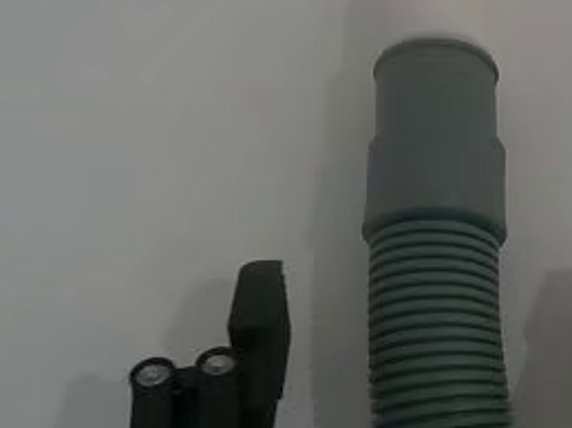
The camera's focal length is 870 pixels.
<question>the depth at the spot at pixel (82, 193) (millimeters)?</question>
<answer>186 mm, roughly.</answer>
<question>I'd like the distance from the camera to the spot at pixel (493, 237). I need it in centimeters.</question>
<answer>About 16.0 cm.</answer>
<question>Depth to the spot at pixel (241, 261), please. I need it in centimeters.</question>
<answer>17.9 cm, roughly.</answer>
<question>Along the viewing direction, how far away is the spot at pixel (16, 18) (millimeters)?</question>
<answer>Looks like 197 mm.</answer>
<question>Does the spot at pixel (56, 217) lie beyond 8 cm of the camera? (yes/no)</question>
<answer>Yes</answer>
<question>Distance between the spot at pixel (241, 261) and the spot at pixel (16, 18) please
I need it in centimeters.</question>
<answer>Around 7.4 cm, point to point.</answer>
